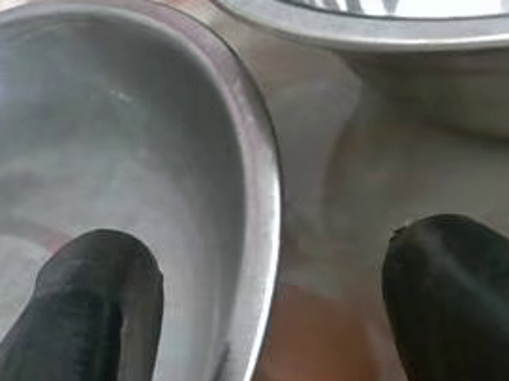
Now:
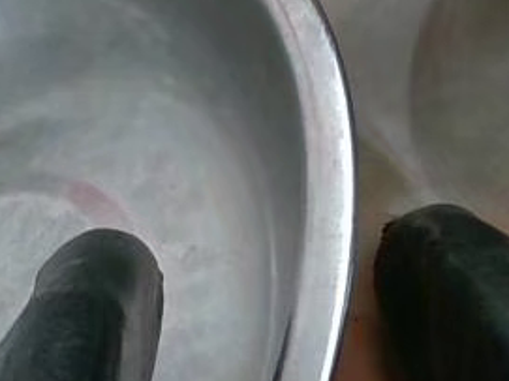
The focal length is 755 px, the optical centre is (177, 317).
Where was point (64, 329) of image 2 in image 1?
on the gripper
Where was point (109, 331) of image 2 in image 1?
on the gripper
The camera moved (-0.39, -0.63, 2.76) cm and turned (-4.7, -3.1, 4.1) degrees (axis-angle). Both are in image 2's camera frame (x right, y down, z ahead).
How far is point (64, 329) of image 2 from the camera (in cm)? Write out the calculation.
In image 1: it moves with the camera, so can't triangulate
Depth by eye ≈ 6.9 cm
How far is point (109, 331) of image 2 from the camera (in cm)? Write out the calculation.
In image 1: it moves with the camera, so can't triangulate
Depth by eye ≈ 7.2 cm
